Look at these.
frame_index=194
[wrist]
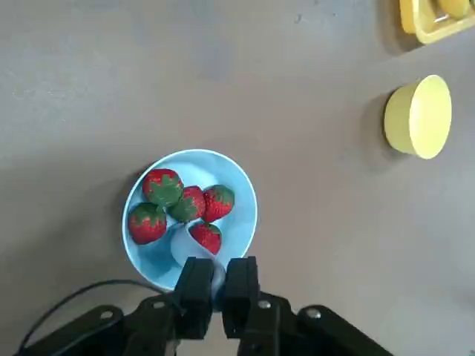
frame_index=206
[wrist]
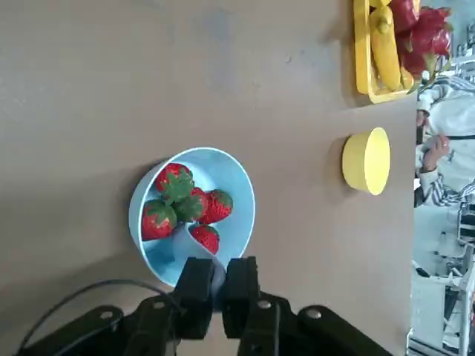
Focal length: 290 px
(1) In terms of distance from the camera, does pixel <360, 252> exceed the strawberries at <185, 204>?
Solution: Yep.
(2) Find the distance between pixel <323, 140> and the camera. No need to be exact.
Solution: 18 inches.
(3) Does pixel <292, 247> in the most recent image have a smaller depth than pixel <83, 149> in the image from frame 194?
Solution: Nope.
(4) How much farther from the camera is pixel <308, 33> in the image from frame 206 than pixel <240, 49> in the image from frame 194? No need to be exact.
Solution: 5 inches.
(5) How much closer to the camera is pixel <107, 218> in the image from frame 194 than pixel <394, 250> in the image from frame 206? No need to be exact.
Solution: 20 inches.
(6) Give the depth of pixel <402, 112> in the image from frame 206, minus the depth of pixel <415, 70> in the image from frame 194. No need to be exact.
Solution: 10 inches.
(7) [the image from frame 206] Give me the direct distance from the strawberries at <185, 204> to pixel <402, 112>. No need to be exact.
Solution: 26 inches.
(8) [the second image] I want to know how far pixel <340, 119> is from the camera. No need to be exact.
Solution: 19 inches.
